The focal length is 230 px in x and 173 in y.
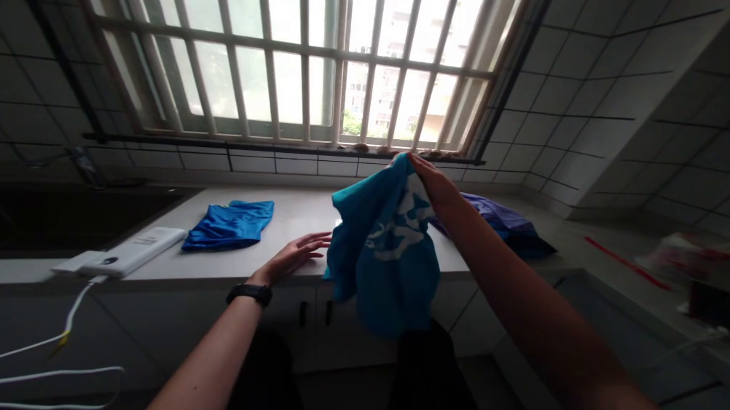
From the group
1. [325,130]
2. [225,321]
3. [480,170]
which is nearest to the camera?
[225,321]

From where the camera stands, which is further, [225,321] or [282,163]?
[282,163]

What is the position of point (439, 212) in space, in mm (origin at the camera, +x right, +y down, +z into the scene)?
(99, 12, 300)

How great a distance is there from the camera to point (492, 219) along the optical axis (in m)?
0.587

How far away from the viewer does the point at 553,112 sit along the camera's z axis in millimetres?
795

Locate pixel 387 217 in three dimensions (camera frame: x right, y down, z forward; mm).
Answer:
(29, 20, 289)

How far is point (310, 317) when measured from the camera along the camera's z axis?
1.888 feet

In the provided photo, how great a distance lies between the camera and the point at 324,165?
2.791ft

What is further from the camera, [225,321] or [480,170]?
[480,170]

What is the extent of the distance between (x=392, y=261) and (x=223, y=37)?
2.733 feet

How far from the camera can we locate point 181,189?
765 mm

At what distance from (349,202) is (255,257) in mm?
411

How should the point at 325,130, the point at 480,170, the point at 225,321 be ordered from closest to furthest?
1. the point at 225,321
2. the point at 325,130
3. the point at 480,170

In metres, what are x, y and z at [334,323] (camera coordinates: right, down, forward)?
(-0.075, 0.388, 0.590)

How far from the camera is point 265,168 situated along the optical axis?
32.92 inches

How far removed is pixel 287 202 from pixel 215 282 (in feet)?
1.055

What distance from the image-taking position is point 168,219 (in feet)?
1.911

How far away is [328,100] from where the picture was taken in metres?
0.824

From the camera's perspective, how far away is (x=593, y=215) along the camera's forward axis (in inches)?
32.40

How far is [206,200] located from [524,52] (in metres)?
1.126

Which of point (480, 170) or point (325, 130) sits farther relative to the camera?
point (480, 170)

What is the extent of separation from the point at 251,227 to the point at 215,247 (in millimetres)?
87

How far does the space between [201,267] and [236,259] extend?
6.4 cm
